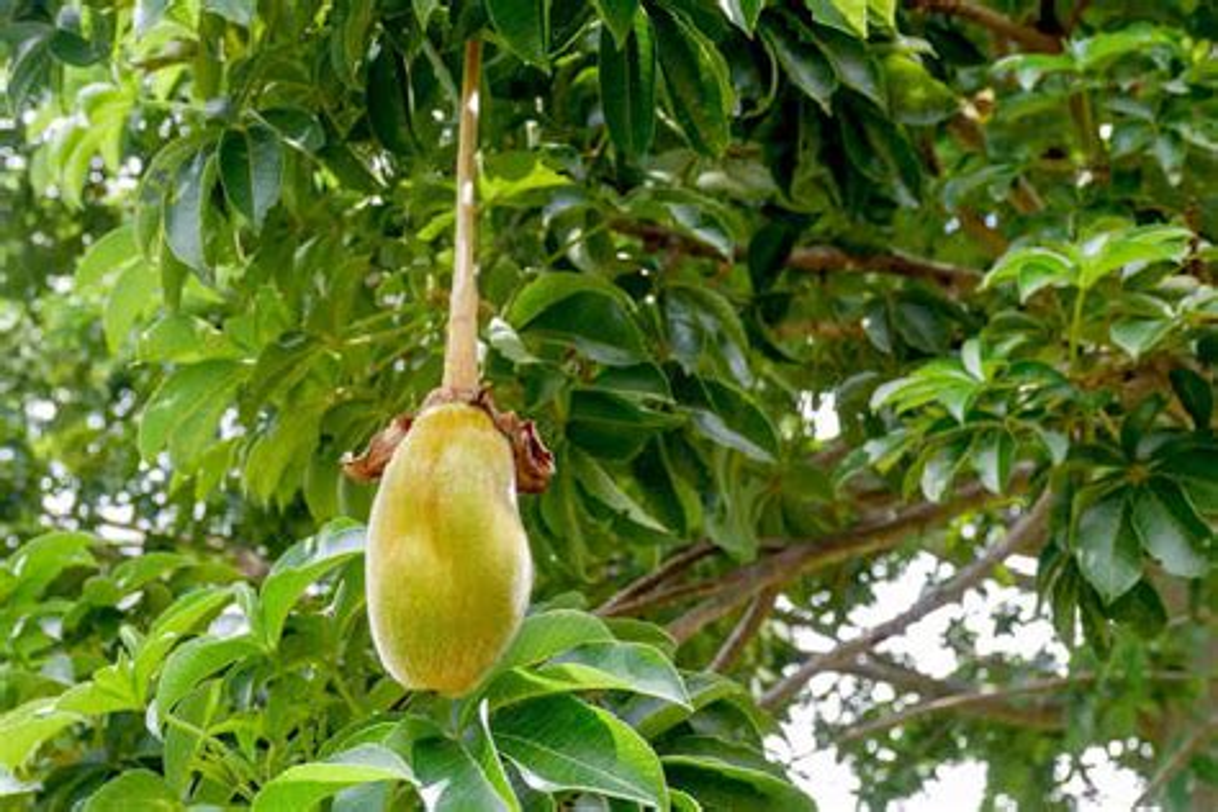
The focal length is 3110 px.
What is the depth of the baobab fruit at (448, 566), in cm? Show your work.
Edges: (450, 403), (448, 696)
Real span ≈ 15.0 cm
Apparent span = √((450 - 448)² + (696 - 403)²) = 293 px
Distance = focal length · real span / apparent span = 3110 · 15.0 / 293 = 159.2 cm
